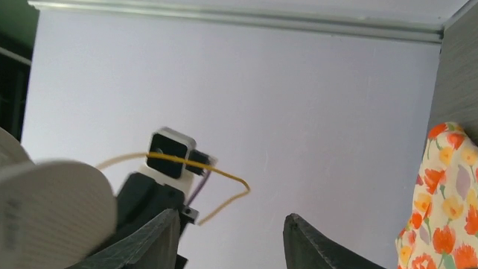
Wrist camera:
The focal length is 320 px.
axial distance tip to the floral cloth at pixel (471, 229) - 11.5 cm
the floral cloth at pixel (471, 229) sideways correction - right: 28.1 cm
